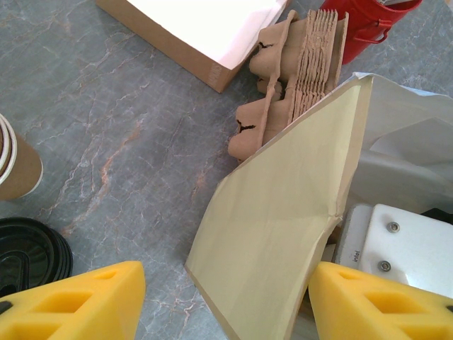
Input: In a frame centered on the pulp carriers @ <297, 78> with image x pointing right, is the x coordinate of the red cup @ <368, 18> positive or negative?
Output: positive
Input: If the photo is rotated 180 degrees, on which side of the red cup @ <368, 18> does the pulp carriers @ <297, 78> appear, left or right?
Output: right
